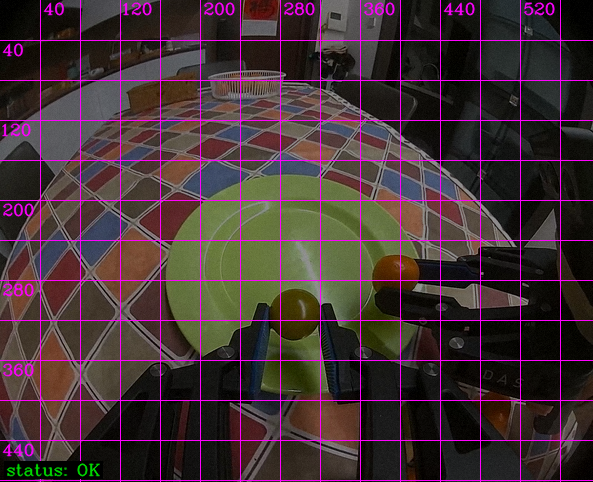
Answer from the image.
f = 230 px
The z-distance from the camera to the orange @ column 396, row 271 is 135 millimeters.
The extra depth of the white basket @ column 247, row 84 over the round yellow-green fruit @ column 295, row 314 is 436 millimeters.
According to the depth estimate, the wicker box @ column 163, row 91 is 527 millimeters from the camera.
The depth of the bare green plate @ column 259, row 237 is 207 millimeters.
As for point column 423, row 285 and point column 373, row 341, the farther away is point column 423, row 285.
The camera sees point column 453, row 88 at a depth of 1758 millimeters.
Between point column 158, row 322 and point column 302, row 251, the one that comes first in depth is point column 158, row 322.
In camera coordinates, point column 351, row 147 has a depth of 373 millimeters.
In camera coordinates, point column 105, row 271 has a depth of 170 millimeters.
